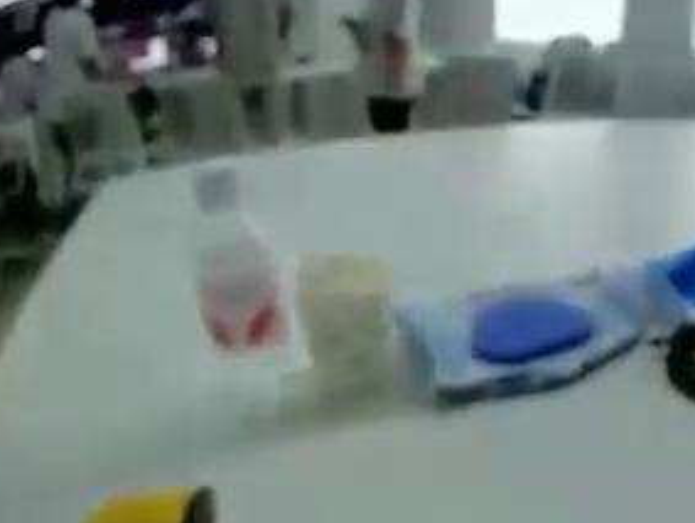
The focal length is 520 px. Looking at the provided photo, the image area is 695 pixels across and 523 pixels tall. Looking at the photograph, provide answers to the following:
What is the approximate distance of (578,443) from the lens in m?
0.295

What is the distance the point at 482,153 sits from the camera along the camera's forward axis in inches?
39.37

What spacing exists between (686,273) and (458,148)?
672 millimetres

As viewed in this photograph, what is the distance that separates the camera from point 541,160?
0.922 meters

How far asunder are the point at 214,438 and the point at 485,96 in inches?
60.57

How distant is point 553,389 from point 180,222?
597mm

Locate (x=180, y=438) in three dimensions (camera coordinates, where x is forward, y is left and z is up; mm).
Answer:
(346, 125, -121)

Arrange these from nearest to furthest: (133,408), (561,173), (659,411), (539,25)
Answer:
1. (659,411)
2. (133,408)
3. (561,173)
4. (539,25)

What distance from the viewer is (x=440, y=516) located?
0.264 m

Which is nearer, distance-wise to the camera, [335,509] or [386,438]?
[335,509]

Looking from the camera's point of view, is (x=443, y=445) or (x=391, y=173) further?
(x=391, y=173)

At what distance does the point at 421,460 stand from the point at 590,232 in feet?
1.405

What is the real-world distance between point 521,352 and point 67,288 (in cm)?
54.2

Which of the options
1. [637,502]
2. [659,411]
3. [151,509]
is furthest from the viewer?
[659,411]

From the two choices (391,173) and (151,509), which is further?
(391,173)

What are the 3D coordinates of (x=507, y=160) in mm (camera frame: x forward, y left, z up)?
(932, -293, 191)

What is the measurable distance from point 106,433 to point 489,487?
28.0 cm

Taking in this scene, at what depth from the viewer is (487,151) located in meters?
1.015

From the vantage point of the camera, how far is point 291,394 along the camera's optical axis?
0.382 m

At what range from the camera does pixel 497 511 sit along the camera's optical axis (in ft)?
0.852

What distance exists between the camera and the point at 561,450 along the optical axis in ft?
0.962

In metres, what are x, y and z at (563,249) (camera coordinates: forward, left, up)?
(0.564, -0.247, 0.015)

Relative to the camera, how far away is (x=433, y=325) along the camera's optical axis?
1.377 feet
